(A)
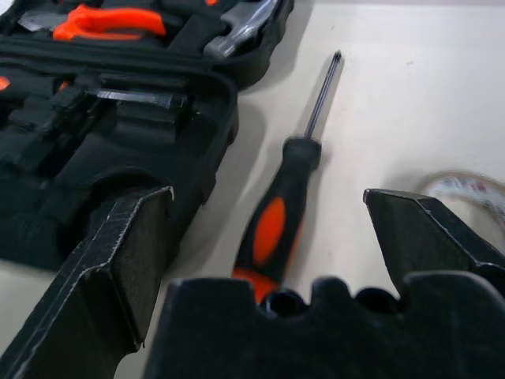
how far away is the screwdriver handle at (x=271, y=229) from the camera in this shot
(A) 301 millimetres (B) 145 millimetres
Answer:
B
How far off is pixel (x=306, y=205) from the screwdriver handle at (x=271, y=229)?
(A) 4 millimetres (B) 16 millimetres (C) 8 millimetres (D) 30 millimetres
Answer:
D
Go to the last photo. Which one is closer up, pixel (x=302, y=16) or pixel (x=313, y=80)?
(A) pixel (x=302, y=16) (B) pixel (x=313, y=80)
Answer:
B
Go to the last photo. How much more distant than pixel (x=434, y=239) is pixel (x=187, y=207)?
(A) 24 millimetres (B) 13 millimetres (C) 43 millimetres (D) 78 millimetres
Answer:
D
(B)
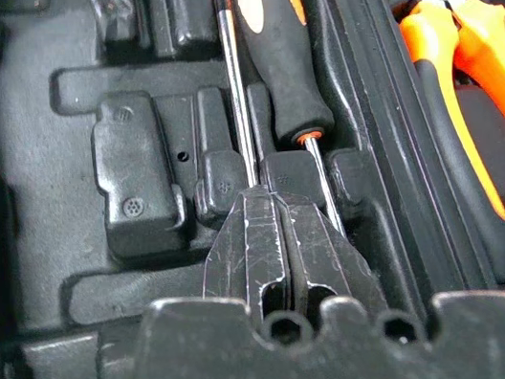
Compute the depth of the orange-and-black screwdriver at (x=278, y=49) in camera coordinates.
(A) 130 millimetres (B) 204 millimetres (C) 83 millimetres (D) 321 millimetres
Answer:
A
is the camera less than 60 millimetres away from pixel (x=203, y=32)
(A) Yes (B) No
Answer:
B
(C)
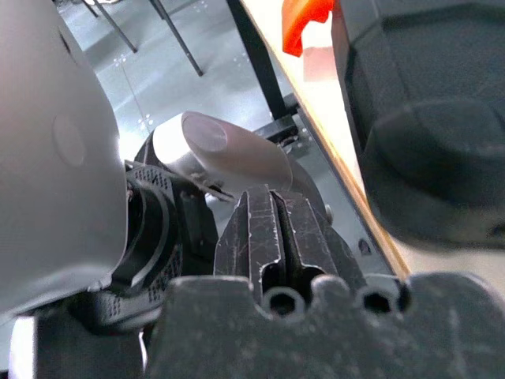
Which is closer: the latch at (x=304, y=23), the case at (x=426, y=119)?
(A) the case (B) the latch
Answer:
A
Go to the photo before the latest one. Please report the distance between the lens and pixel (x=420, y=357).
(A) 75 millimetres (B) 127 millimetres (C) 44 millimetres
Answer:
C
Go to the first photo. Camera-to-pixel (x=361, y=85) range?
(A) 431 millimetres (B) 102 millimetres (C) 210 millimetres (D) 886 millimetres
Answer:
C
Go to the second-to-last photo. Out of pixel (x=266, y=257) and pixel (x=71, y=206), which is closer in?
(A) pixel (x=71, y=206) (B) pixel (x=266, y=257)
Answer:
B
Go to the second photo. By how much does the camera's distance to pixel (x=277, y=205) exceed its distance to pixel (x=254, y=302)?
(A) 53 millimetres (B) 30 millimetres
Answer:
B
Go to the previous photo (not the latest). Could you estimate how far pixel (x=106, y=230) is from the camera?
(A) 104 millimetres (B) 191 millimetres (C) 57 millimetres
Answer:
A
